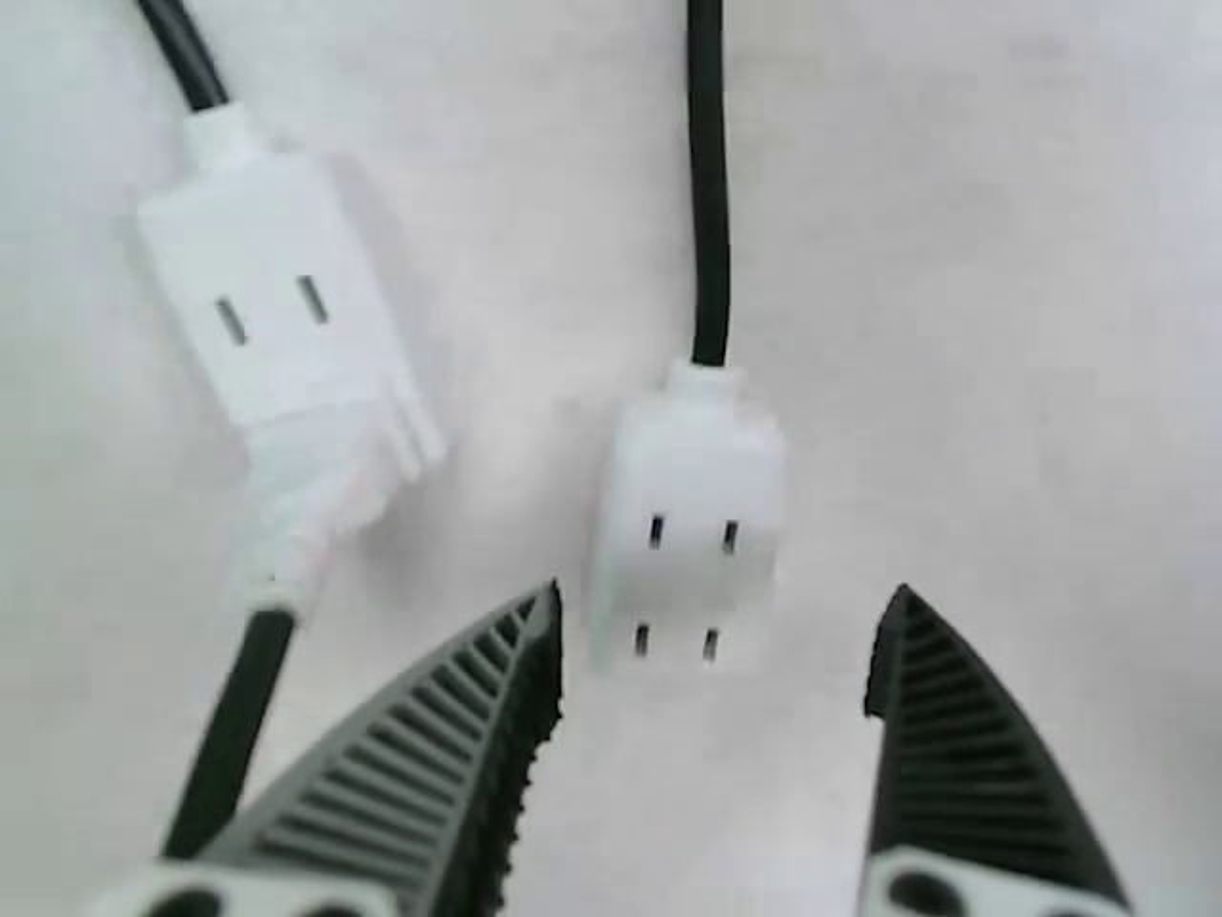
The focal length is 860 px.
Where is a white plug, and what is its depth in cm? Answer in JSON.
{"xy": [694, 497], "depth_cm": 14.5}
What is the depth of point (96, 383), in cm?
14.2
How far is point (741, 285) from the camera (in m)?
0.139
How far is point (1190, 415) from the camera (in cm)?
15.4
